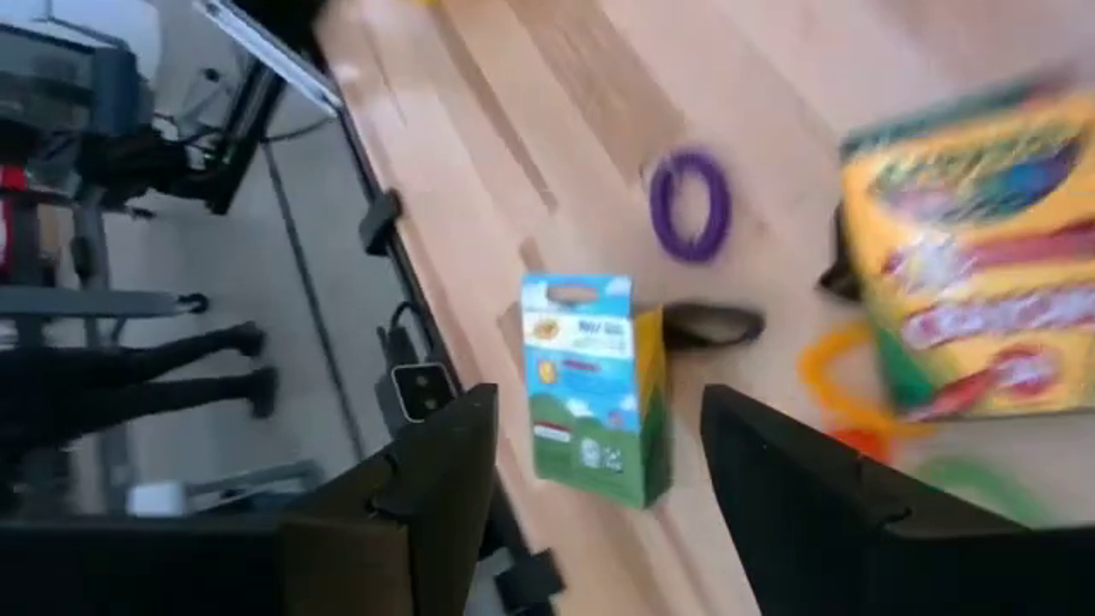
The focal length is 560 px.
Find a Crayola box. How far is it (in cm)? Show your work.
Pixel: (594, 349)
Endpoints: (590, 276), (601, 493)
Size in the image = sqrt((601 - 590)^2 + (493 - 276)^2) = 217 px
True size: about 11.0 cm
Depth = focal length * true size / size in the image = 560 * 11.0 / 217 = 28.4 cm
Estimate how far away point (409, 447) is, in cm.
7.6
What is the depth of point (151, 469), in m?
2.98
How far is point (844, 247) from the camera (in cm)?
22.6
